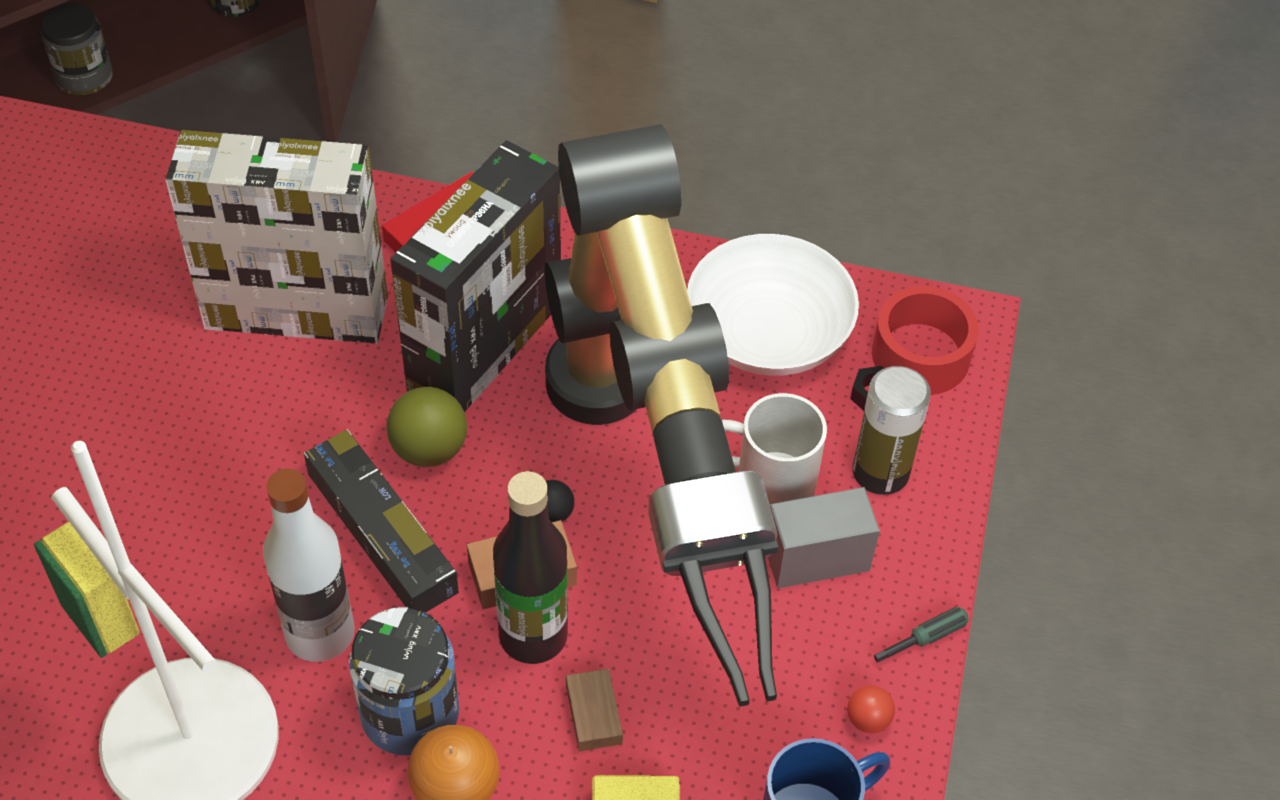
Of the bottle at (530, 575) and point (951, 462), the shallower in depth is the bottle at (530, 575).
From the viewpoint of this photo, the block at (823, 537) is 5 feet away.
The actual distance between the bottle at (530, 575) and the box at (478, 275) is close to 1 foot.
